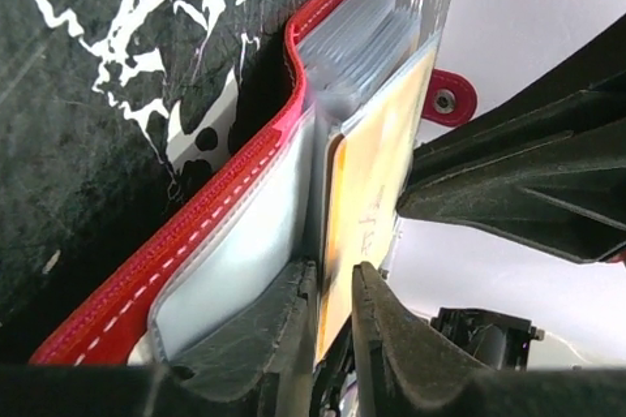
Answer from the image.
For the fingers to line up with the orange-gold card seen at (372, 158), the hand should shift 1.0 centimeters to the right.
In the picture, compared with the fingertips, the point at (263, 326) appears lower.
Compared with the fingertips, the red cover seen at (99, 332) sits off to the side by 2.8 centimeters to the left.
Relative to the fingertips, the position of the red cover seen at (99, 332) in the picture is lower.
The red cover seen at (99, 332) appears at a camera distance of 7.2 centimeters.
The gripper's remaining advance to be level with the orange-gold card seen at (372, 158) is 1.9 centimeters.
